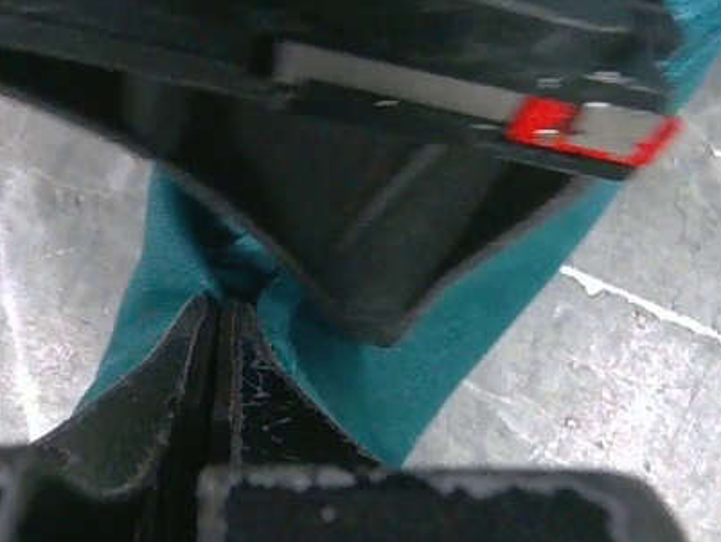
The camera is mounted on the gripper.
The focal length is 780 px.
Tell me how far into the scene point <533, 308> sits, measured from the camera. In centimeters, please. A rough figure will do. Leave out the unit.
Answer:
19
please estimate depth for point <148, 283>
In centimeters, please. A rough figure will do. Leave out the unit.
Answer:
17
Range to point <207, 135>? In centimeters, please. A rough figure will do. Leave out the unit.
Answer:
12
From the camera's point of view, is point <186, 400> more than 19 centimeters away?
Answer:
No
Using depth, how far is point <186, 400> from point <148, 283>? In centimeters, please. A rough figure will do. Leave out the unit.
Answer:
9
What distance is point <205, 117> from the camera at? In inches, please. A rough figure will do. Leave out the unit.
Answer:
5
